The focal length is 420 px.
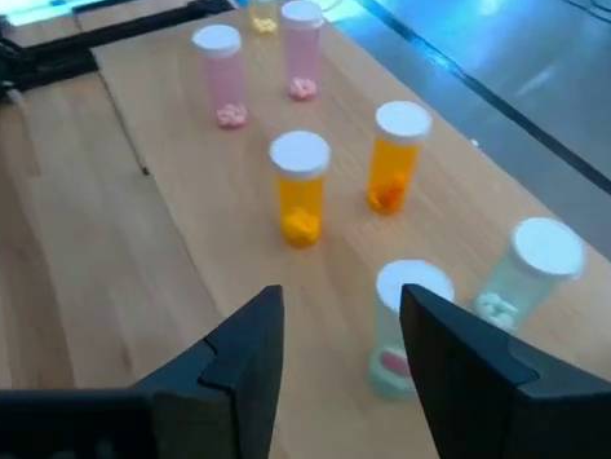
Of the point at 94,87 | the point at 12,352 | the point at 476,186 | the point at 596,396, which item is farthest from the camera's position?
the point at 94,87

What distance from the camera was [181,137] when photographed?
28.2cm

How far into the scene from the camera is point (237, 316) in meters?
0.085

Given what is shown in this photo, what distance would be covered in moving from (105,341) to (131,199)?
15.6 centimetres

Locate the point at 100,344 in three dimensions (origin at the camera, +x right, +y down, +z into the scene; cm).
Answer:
(-17.2, 9.6, 34.9)

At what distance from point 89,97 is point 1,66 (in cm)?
11.4

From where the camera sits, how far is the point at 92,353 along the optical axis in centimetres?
34.5

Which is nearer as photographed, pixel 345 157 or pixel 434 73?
pixel 345 157

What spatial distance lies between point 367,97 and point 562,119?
187.3cm

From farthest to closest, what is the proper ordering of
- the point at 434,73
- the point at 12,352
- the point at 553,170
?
the point at 434,73 > the point at 553,170 > the point at 12,352

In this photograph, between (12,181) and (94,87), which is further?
(94,87)

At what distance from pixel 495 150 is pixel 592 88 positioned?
2.362 feet

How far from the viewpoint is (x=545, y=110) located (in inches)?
72.04

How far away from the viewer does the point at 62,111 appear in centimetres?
52.7

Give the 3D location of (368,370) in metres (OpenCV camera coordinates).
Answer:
(0.029, 0.064, 0.190)

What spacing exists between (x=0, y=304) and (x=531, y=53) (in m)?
2.431

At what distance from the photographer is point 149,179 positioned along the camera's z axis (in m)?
0.459

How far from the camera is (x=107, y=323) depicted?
360mm

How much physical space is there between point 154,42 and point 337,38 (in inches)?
6.12

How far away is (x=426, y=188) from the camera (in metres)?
0.257

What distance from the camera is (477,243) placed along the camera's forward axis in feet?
0.767

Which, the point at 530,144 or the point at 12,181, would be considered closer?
the point at 12,181

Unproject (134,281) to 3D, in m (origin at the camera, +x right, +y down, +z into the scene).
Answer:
(-0.157, 0.047, 0.384)
